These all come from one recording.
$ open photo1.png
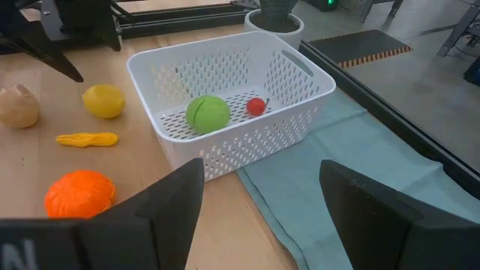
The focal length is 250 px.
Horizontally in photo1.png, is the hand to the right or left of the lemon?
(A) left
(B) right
B
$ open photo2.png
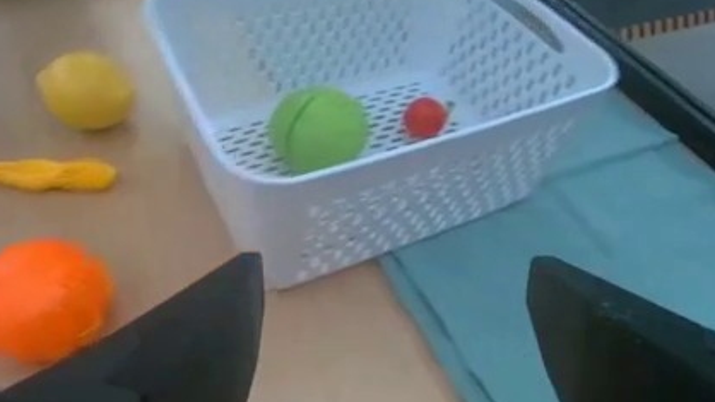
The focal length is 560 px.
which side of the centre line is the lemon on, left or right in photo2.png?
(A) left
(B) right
A
